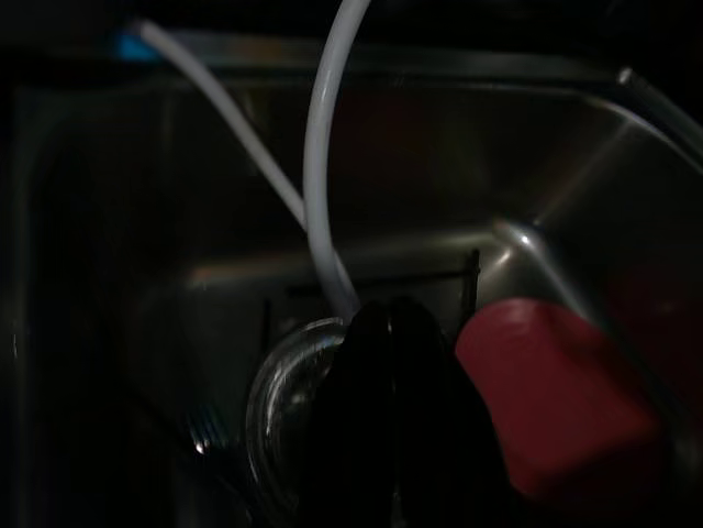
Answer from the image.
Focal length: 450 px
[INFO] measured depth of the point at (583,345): 47.6 cm
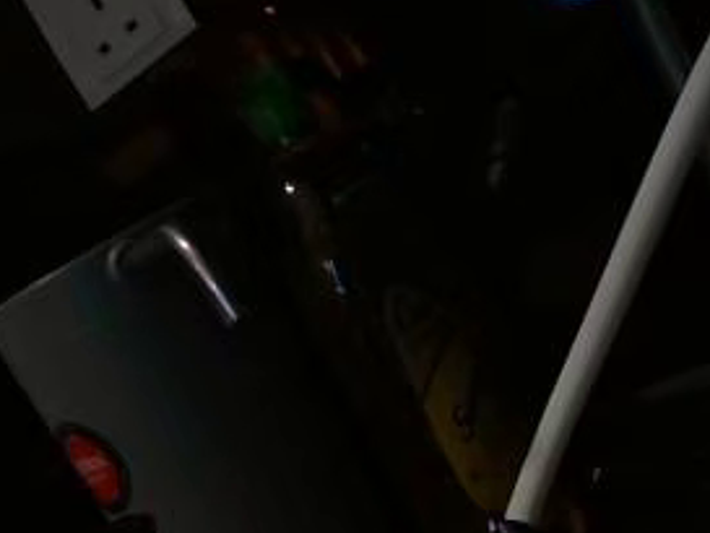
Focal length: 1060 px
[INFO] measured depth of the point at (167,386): 44.4 cm
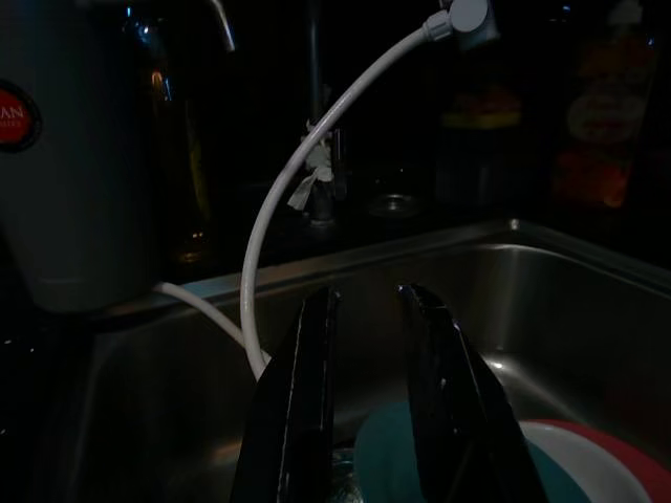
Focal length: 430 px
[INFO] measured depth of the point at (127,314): 40.5 cm
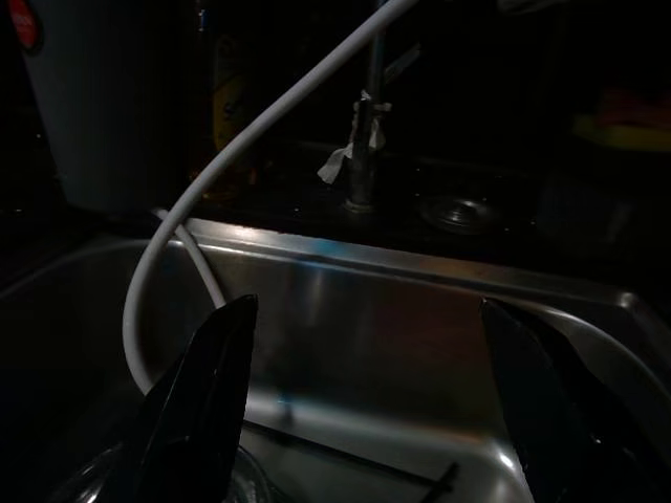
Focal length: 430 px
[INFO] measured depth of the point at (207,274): 43.1 cm
